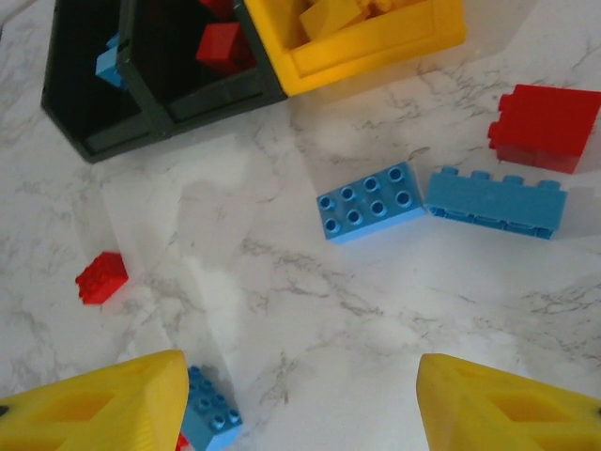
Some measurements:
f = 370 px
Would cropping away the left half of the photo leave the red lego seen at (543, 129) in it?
Yes
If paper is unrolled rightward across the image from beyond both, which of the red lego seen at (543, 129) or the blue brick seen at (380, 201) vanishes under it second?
The red lego
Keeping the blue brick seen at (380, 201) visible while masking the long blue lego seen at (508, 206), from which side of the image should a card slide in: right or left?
Right
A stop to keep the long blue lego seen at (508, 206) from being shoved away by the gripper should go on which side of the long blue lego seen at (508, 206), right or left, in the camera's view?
Right
